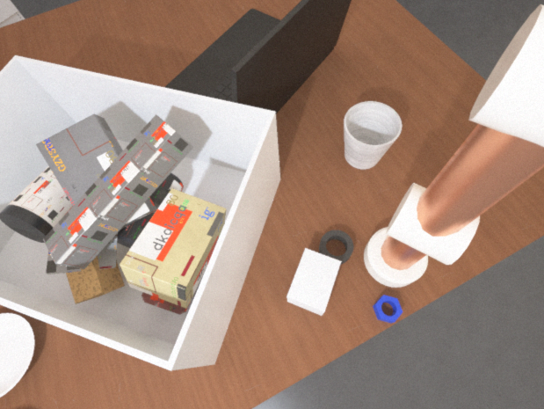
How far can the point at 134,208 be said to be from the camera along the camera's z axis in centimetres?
40.2

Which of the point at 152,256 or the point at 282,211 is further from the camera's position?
the point at 282,211

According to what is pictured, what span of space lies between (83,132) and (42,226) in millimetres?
140

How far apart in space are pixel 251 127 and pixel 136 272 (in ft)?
0.756

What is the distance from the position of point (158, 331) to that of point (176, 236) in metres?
0.172

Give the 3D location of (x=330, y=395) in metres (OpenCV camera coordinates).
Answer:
(0.185, 0.597, 0.995)

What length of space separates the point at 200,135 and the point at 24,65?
276mm

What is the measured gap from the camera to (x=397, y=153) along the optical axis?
1.825 ft

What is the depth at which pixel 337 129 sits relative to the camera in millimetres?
586

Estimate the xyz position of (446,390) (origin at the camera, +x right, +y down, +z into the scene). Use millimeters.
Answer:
(543, 575, 981)

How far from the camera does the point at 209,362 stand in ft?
1.326

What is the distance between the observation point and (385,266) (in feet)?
1.443

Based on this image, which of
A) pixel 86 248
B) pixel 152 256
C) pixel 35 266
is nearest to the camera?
pixel 152 256

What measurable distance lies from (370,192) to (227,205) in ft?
0.787

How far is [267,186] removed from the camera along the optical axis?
0.464m

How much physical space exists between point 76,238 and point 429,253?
39.4 cm

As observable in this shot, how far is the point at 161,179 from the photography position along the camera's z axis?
0.405 meters

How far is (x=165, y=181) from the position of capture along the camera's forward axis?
0.488 meters

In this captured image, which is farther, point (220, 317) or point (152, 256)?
point (220, 317)

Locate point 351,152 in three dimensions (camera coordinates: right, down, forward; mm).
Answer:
(129, -84, 510)

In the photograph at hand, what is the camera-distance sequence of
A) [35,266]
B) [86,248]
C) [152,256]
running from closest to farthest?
[152,256], [86,248], [35,266]

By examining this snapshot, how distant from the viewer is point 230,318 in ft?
1.495
